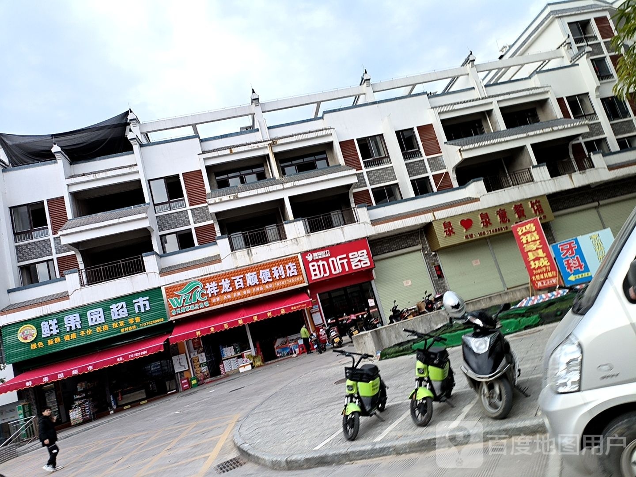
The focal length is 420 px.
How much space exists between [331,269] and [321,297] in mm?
1617

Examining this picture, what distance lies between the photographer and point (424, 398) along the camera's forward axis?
500cm

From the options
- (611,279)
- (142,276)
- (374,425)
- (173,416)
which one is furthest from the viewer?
(142,276)

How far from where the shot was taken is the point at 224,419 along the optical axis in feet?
30.8

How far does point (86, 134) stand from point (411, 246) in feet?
57.9

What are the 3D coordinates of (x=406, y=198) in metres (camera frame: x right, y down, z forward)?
(4.43, -1.97, 20.80)

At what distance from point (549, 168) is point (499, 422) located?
24.4m

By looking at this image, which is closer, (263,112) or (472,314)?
(472,314)

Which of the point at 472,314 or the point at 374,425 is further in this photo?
the point at 374,425

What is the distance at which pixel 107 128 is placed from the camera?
71.5 feet

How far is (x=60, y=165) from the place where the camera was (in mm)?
20203

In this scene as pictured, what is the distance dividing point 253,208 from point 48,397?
12123 mm

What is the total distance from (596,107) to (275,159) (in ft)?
65.1

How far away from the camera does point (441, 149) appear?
23234mm

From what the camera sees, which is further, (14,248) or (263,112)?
(263,112)

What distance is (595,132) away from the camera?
25.2 metres

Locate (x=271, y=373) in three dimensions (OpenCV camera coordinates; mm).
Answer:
(-1721, 5000, 15430)

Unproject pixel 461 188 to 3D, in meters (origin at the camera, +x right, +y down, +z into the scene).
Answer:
(7.32, -2.56, 21.33)

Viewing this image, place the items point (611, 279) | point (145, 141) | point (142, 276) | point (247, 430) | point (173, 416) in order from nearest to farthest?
point (611, 279), point (247, 430), point (173, 416), point (142, 276), point (145, 141)

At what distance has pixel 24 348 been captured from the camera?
16.9m

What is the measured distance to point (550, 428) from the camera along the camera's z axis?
3018mm

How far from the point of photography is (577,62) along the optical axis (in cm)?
2591

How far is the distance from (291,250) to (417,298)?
263 inches
